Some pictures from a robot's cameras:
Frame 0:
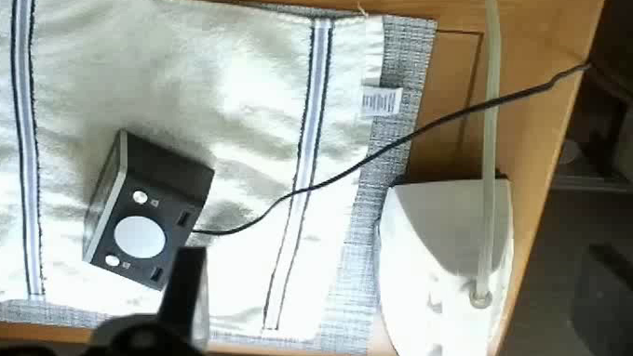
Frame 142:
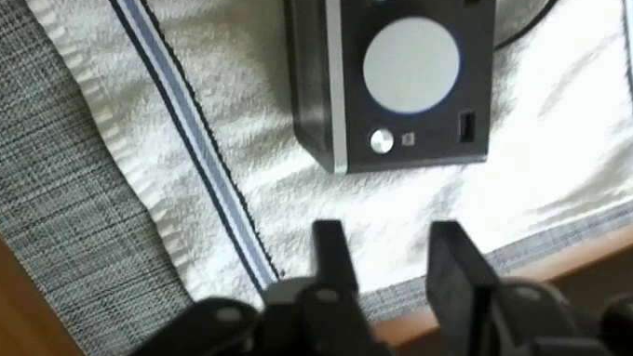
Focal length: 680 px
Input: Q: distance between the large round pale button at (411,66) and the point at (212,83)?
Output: 11.2 centimetres.
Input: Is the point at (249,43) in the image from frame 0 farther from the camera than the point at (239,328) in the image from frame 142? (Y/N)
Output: Y.
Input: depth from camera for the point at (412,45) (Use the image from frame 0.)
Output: 52.6 centimetres.
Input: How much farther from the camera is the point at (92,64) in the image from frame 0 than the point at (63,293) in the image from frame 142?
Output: 12.9 centimetres.
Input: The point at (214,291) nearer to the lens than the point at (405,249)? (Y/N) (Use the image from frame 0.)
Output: N.
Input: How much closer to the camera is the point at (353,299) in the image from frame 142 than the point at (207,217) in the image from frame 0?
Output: 45.4 centimetres.
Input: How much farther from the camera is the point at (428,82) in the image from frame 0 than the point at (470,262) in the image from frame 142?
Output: 39.2 centimetres.
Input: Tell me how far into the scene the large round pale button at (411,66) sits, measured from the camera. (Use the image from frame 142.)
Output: 28.1 centimetres.
